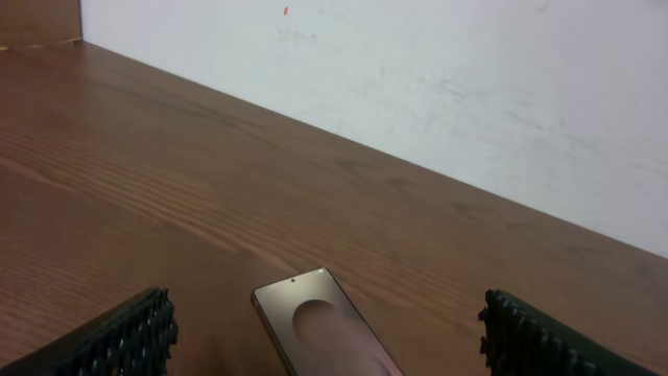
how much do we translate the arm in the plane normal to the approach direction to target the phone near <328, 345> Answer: Left: 0.01 m and down: 0.15 m
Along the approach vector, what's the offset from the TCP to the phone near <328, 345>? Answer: 0.11 m
